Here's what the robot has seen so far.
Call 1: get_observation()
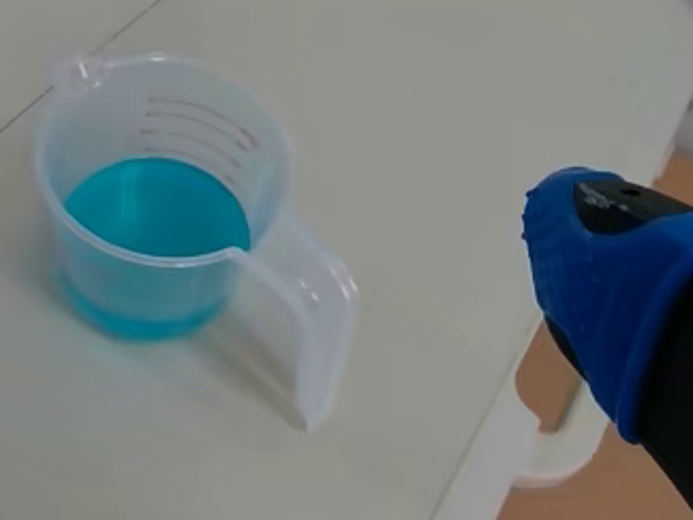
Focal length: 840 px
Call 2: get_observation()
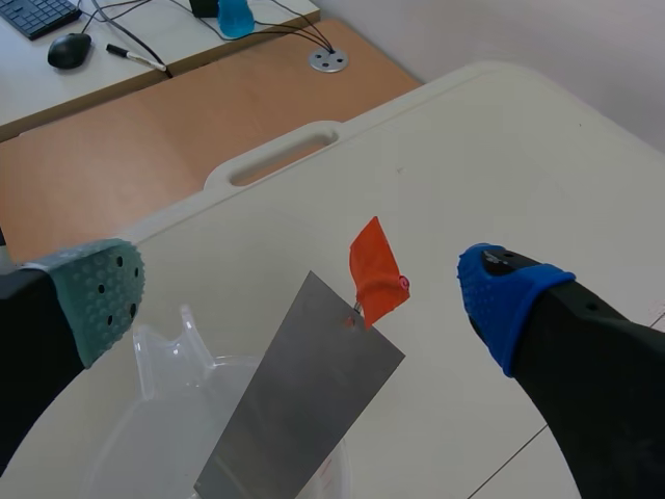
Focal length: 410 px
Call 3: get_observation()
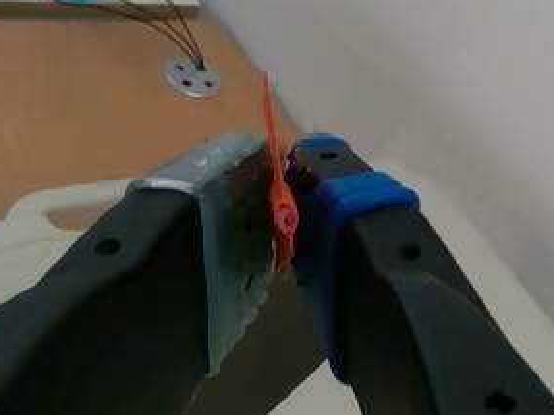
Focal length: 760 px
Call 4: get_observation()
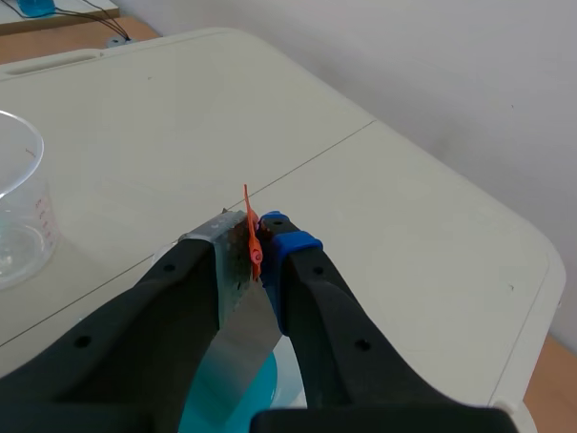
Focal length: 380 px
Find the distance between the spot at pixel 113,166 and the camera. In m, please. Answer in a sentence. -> I'd say 0.340 m.
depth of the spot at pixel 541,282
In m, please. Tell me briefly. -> Around 0.383 m.
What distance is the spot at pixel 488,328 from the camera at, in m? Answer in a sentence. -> The depth is 0.330 m.
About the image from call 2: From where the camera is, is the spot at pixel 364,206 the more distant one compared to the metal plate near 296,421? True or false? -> true
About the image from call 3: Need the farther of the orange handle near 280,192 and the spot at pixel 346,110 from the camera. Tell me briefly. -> The spot at pixel 346,110, by depth.
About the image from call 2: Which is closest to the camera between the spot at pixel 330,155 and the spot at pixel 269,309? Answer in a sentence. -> It's the spot at pixel 269,309.
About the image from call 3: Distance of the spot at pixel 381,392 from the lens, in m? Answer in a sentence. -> It's roughly 0.088 m from the lens.
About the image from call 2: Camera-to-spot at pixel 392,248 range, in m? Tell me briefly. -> Looks like 0.305 m.
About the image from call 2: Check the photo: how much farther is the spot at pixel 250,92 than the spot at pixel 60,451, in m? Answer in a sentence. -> My estimate is 0.505 m.
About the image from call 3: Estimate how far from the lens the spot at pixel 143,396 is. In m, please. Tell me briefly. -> About 0.093 m from the camera.
